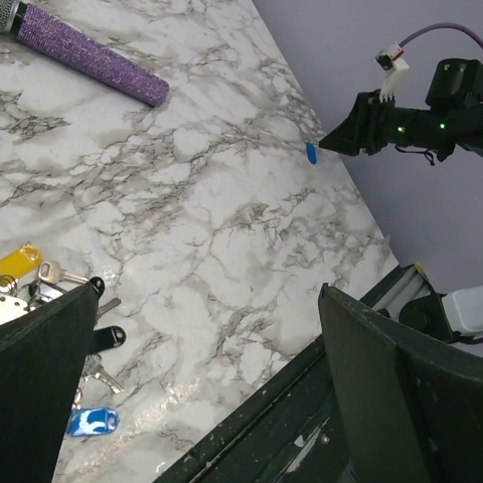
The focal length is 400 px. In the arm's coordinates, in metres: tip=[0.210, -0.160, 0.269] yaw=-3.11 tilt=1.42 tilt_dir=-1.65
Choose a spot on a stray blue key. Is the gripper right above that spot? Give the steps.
Stray blue key: at (94, 422)
Where the gripper would land: (36, 388)
Gap right in the image ≈ 0.052 m
Gap up in the image ≈ -0.024 m
Image right, in the arm's axes = (cos(yaw), sin(yaw)) = (cos(-3.11), sin(-3.11)) = (-1.000, -0.032)
Image up, in the arm's axes = (-sin(yaw), cos(yaw)) = (0.032, -1.000)
Move = gap right × image right + gap up × image up = 0.052 × (-1.000, -0.032) + (-0.024) × (0.032, -1.000) = (-0.053, 0.022) m
Target = tip + move = (0.210, -0.160) + (-0.053, 0.022) = (0.157, -0.138) m
Distance to move = √((-0.053)² + 0.022²) = 0.057 m
Lined up (within 0.02 m)? 0.057 ≥ 0.02, so no
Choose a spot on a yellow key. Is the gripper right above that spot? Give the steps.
Yellow key: at (24, 261)
Where the gripper would land: (36, 388)
Gap right in the image ≈ -0.036 m
Gap up in the image ≈ 0.107 m
Image right, in the arm's axes = (cos(yaw), sin(yaw)) = (cos(-3.11), sin(-3.11)) = (-1.000, -0.032)
Image up, in the arm's axes = (-sin(yaw), cos(yaw)) = (0.032, -1.000)
Move = gap right × image right + gap up × image up = -0.036 × (-1.000, -0.032) + 0.107 × (0.032, -1.000) = (0.039, -0.106) m
Target = tip + move = (0.210, -0.160) + (0.039, -0.106) = (0.249, -0.266) m
Distance to move = √(0.039² + (-0.106)²) = 0.113 m
Lined up (within 0.02 m)? 0.113 ≥ 0.02, so no
